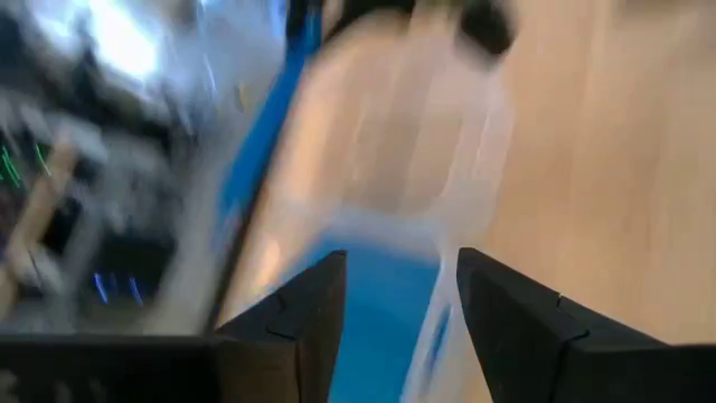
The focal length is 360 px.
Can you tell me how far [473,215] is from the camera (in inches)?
11.53

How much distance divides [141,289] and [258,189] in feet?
8.706

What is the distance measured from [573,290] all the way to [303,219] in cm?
29.0

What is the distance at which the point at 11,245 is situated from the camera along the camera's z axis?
2386 mm

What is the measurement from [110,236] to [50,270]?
523mm

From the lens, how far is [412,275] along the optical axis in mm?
310

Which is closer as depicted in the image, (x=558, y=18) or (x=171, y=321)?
(x=558, y=18)

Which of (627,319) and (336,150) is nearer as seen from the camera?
(627,319)

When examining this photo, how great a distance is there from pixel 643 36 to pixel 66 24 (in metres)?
3.558

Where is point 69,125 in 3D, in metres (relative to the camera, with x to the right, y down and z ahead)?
(-2.217, -0.603, 2.724)

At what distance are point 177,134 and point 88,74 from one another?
746 mm

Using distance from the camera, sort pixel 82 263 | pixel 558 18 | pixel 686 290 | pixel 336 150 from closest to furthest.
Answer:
pixel 686 290 → pixel 558 18 → pixel 336 150 → pixel 82 263

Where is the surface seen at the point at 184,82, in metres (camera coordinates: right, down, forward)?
(-1.747, -1.212, 3.546)

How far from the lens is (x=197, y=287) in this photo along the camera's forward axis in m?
2.337

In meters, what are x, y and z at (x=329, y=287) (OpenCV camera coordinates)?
(-0.007, 0.018, 0.080)

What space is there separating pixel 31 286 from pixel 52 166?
844mm

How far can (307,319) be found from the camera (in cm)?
6.6

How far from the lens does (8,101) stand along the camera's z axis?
2491 millimetres

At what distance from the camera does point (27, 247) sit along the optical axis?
8.074ft

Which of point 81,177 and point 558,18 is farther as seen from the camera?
point 81,177

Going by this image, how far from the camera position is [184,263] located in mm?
2575

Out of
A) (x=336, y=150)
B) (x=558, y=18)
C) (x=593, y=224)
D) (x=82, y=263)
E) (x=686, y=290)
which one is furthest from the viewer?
(x=82, y=263)

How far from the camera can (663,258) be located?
0.674ft
